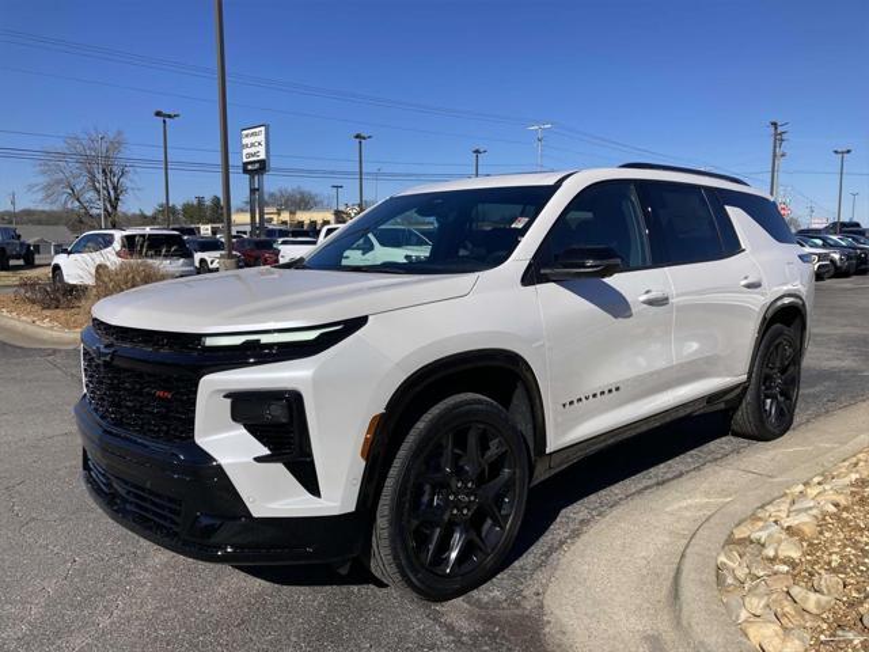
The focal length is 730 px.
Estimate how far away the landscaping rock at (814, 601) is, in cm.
293.6
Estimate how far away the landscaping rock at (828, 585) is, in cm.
303.9
